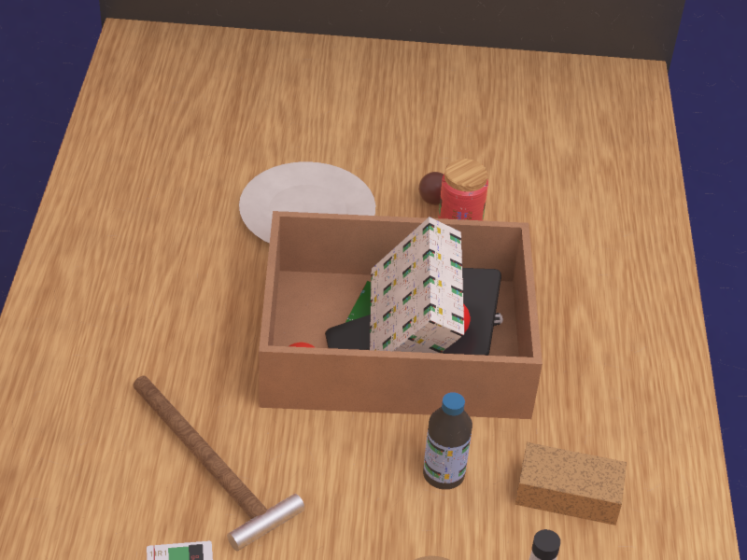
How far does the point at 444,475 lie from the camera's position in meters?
1.964

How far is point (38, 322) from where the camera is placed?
217.8 centimetres

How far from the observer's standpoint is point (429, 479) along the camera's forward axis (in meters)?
1.986

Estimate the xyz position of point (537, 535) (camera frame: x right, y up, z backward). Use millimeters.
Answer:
(181, -282, -1569)

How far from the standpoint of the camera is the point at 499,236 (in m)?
2.225

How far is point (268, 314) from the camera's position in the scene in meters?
2.048

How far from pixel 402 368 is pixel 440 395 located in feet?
0.259

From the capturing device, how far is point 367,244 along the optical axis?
2.240m

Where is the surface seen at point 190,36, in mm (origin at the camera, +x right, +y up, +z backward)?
(-355, 470, -2745)

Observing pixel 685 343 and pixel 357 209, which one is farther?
pixel 357 209

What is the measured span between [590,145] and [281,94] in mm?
574

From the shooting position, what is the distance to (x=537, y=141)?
2.564 meters

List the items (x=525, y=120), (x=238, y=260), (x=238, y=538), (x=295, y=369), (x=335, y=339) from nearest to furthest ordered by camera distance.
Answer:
(x=238, y=538) → (x=295, y=369) → (x=335, y=339) → (x=238, y=260) → (x=525, y=120)

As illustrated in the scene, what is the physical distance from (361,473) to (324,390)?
135mm

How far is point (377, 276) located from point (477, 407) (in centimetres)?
26.1

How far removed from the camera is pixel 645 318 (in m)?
2.250

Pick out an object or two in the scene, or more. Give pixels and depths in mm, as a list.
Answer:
- box [418, 292]: 2044 mm
- ball [430, 188]: 2384 mm

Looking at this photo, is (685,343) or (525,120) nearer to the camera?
(685,343)
